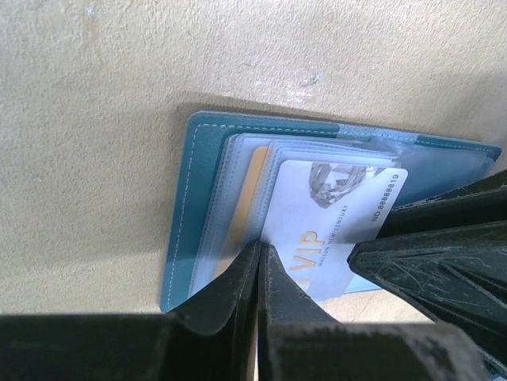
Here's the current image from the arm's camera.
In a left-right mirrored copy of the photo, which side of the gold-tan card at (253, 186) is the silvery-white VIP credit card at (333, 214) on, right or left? left
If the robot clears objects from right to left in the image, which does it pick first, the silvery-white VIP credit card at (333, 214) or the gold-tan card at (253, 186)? the silvery-white VIP credit card
